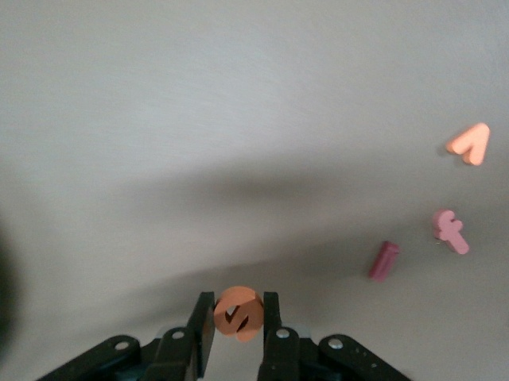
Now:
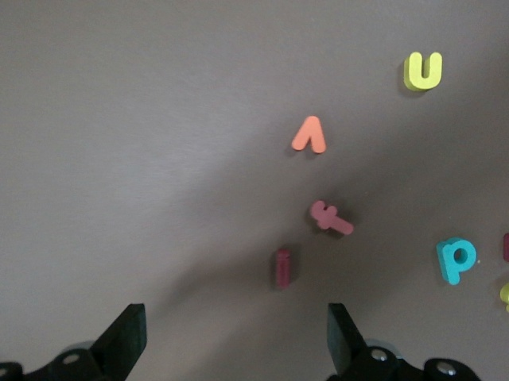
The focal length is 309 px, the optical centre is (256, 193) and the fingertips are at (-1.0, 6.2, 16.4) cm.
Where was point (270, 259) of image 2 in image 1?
[374, 247]
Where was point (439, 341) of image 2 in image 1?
out of view
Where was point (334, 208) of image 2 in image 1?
[460, 223]
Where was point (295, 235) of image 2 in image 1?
[409, 234]
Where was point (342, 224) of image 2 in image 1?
[460, 242]
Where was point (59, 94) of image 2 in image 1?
out of view
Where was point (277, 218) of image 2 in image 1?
[400, 211]
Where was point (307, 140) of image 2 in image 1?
[468, 146]
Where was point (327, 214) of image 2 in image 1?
[451, 227]
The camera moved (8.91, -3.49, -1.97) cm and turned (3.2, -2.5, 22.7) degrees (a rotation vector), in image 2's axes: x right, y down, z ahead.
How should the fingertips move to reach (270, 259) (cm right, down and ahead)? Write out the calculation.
Match in image 1: (374, 247)
Lens distortion: small
Without the rotation = (374, 247) rotated by (-3.2, 2.5, -22.7) degrees = (406, 212)
Parallax in x = 406 − 270 = 136 px
Pixels from centre = 406 − 256 = 150 px
Depth = (focal length × move right − pixels from centre × move ahead) / parallax = (309 × 8.91 − 150 × (-1.97)) / 136 = (2753.19 − (-295.5)) / 136 = 3048.69 / 136 = 22.4 cm
Right of the camera = (x − centre x) × depth / focal length = (270 − 256) × 22.4 / 309 = 1.0 cm
Down from the camera = (y − centre y) × depth / focal length = (259 − 193) × 22.4 / 309 = 4.8 cm
From the fingertips = (right, down, depth) − fingertips = (1.0, 4.8, 22.4) − (-1.0, 6.2, 16.4) = (2.0, -1.4, 6.0) cm
Between the fingers? no
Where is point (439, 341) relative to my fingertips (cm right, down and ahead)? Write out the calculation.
Match in image 1: out of view, so can't triangulate
Depth ≈ 23.4 cm
Right of the camera ≈ 14.0 cm
Down from the camera ≈ 11.4 cm
From the fingertips = (right, down, depth) − fingertips = (14.0, 11.4, 23.4) − (-1.0, 6.2, 16.4) = (15.0, 5.2, 7.0) cm
Between the fingers? no
